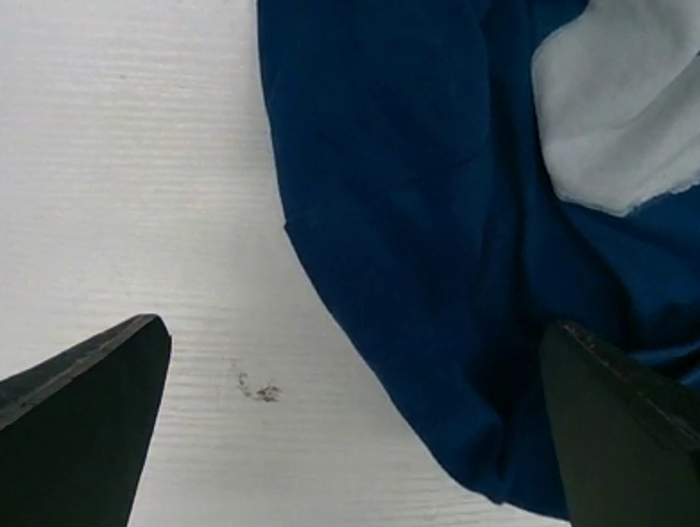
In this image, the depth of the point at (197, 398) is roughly twenty-six centimetres.
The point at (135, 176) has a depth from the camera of twenty-four centimetres.
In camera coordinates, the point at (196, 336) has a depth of twenty-six centimetres.
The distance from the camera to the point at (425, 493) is twenty-eight centimetres.
